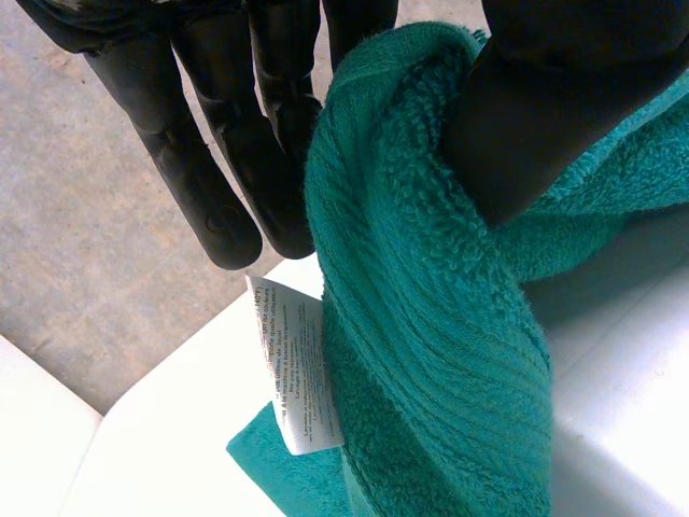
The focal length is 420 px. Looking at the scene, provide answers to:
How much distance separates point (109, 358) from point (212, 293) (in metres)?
0.185

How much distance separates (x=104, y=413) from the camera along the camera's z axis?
0.662 meters

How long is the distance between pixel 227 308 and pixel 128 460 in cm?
26.8

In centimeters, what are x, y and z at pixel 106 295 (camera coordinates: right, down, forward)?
(-36.2, 5.1, 63.5)

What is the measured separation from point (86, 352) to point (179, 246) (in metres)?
0.215

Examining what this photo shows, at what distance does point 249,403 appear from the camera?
0.403m

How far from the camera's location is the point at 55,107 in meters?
0.569

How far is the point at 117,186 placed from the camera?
2.004 feet

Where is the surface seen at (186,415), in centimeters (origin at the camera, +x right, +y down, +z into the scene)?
(-17.5, 16.9, 46.5)

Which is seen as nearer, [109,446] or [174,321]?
[109,446]

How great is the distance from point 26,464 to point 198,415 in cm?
21.5

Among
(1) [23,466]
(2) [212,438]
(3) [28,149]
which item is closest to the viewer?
(2) [212,438]

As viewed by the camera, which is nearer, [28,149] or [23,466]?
[23,466]

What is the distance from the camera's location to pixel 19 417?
0.511 metres

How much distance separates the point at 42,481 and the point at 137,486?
0.158m

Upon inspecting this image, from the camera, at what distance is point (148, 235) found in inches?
25.02

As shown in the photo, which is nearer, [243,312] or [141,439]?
[141,439]

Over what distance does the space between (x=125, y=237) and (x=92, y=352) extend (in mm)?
187

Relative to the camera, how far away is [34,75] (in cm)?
55.6

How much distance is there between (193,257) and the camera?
0.661 meters

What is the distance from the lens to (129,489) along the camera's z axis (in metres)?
0.410

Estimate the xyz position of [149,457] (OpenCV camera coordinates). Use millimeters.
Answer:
(-206, 204, 439)

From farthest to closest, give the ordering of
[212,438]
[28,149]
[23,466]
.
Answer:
[28,149], [23,466], [212,438]
